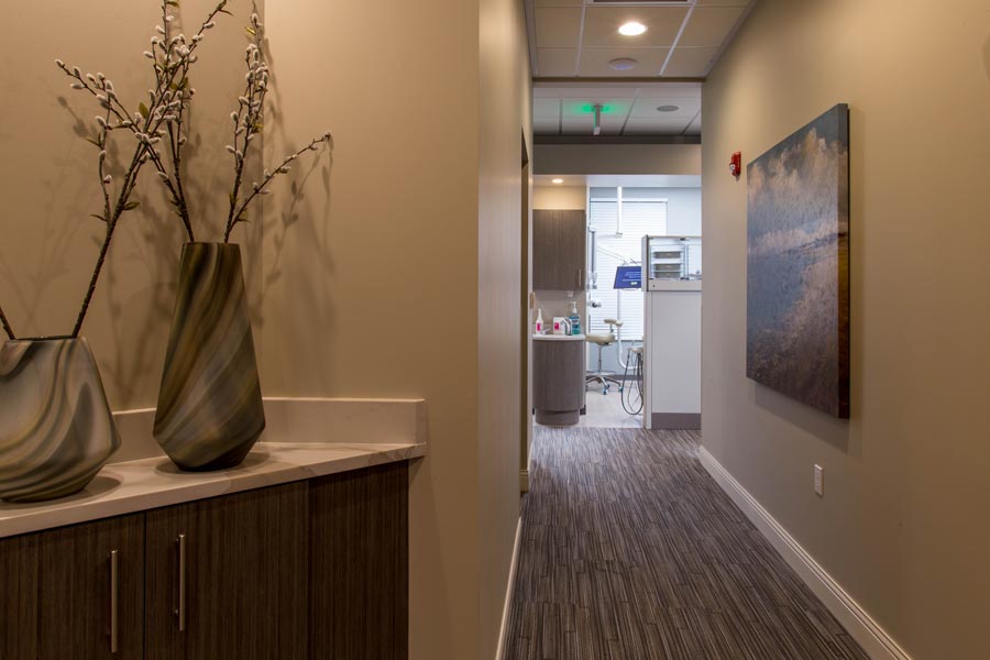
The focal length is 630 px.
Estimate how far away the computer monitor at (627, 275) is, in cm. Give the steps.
Edge pixels: (614, 277), (642, 277)
True size ≈ 34.1 cm
Size in the image = 642 - 614 = 28 px
Distance from the camera = focal length * true size / size in the image = 630 * 34.1 / 28 = 767.2 cm
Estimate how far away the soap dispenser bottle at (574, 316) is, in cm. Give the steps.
Edge pixels: (572, 301), (577, 335)
True size ≈ 34.1 cm
Size in the image = sqrt((577 - 572)^2 + (335 - 301)^2) = 34 px
Distance from the camera = focal length * true size / size in the image = 630 * 34.1 / 34 = 631.9 cm
